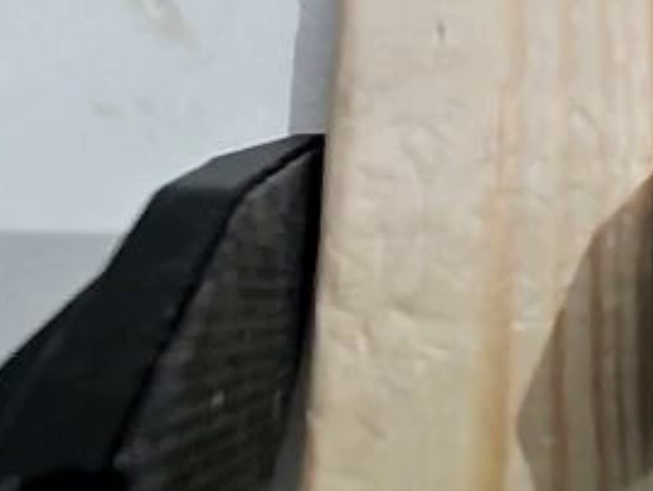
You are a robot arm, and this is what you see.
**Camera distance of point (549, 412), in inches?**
Point (549, 412) sits about 3.1 inches away.

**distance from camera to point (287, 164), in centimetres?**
Point (287, 164) sits about 8.6 centimetres away.

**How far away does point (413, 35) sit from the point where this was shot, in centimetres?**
Its depth is about 8.5 centimetres.

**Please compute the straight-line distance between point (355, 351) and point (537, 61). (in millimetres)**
About 39 millimetres, straight-line.

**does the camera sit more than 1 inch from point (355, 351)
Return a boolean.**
true

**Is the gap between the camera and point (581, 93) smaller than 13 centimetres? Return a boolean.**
true

